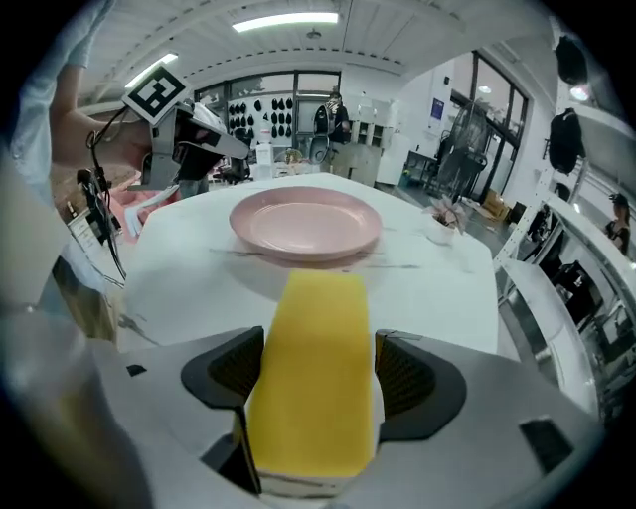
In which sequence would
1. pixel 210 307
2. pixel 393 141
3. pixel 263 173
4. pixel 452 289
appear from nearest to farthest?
pixel 210 307
pixel 452 289
pixel 393 141
pixel 263 173

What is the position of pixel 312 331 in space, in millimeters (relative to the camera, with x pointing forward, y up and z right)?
(102, -55, -4)

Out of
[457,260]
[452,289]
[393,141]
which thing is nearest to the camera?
[452,289]

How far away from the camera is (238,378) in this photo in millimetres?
66

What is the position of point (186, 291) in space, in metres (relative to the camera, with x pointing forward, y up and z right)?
(0.139, -0.041, -0.155)

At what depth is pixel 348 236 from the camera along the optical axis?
0.24 m

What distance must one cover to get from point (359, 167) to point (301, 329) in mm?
3258

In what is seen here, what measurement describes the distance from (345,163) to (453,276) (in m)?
3.06

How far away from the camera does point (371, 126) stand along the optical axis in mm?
2096

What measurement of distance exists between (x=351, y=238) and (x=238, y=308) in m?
0.18

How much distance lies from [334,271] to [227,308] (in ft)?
0.42

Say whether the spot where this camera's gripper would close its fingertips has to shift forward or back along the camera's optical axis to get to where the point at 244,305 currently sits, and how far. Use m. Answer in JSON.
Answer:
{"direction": "forward", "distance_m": 0.032}

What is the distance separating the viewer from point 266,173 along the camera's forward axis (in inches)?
114.89

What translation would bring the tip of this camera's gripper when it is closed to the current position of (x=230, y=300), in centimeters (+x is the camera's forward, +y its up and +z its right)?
(3.4, 0.7, -8.5)

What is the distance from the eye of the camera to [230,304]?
13.6 centimetres

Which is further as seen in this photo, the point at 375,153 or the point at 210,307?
the point at 375,153

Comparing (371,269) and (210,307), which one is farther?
(371,269)

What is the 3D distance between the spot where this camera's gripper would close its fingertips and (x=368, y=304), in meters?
0.07

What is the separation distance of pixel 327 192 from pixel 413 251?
223 mm

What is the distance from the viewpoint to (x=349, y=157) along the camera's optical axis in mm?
2544

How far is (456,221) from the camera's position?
210 millimetres

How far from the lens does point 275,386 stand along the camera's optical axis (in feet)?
0.26

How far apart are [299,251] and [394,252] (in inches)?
5.89

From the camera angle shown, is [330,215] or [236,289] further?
[330,215]

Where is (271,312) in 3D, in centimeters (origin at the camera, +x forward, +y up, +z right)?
(13.6, -5.4, -4.5)

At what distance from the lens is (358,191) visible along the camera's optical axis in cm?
46.2

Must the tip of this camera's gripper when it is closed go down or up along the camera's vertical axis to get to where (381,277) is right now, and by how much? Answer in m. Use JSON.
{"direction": "up", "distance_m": 0.026}
